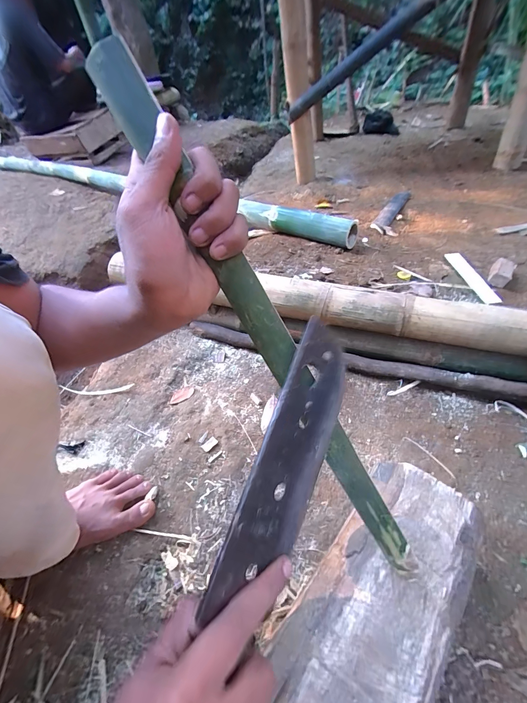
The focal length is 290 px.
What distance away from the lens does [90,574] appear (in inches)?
16.48

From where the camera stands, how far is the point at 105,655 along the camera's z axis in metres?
0.36

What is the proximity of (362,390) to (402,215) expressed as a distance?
0.59 meters

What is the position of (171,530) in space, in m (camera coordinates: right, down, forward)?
(-0.141, 0.274, 0.450)

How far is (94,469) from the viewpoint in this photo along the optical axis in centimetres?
52.2

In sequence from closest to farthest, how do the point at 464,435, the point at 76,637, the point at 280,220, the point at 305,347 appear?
the point at 305,347 < the point at 76,637 < the point at 464,435 < the point at 280,220

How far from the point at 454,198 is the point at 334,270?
0.57 m

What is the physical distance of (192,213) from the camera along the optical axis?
202mm

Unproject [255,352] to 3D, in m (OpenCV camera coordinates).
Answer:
(-0.019, 0.003, 0.696)

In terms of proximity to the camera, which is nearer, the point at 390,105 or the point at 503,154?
the point at 503,154

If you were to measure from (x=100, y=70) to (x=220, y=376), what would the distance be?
537 mm

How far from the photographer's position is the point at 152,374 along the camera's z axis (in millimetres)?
674

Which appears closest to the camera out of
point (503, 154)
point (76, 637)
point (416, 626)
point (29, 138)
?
point (416, 626)

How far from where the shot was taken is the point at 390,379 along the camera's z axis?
60.4 centimetres

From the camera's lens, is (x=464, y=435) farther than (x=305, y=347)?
Yes

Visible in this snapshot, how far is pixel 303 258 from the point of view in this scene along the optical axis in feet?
2.40

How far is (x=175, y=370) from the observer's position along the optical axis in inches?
26.76

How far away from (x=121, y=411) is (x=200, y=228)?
1.711 ft

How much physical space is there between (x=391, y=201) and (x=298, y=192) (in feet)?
1.29

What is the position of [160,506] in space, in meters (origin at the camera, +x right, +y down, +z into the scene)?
(-0.167, 0.251, 0.478)

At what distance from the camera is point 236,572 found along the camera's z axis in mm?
188

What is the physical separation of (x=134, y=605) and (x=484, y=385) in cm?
65.6

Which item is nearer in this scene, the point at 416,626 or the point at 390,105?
the point at 416,626
